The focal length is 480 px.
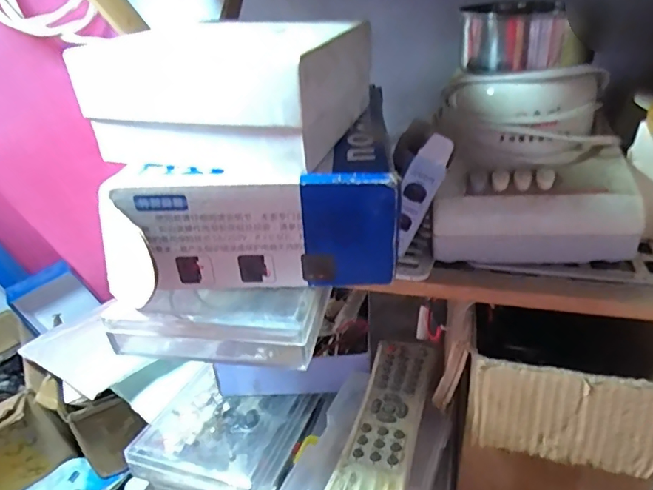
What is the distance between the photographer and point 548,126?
316 millimetres

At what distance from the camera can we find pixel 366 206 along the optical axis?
0.24 m

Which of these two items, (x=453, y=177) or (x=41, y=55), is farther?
(x=41, y=55)

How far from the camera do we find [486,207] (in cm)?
31.5

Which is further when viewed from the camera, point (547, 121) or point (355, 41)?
point (547, 121)

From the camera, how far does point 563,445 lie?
289mm

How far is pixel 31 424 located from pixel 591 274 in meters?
0.66

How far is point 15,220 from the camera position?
0.69 m

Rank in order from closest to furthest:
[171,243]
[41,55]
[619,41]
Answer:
1. [171,243]
2. [619,41]
3. [41,55]

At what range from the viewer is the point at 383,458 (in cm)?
28.9

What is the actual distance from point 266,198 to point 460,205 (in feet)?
0.47

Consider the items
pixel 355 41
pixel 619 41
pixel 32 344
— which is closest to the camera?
pixel 355 41

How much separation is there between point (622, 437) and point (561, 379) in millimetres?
52

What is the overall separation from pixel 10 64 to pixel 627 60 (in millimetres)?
632

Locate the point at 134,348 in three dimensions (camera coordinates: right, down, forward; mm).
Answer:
(-106, 57, 271)

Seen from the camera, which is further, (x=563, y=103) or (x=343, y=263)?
(x=563, y=103)

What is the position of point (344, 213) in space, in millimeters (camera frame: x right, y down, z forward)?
(10, -16, 240)

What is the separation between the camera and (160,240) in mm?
251

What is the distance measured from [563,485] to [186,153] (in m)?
0.33

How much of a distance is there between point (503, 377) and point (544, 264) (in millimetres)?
90

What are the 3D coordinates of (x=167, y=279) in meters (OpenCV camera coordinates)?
(-0.085, 0.019, 0.264)

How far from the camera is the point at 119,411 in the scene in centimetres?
60.9

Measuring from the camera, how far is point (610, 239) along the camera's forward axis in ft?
1.01
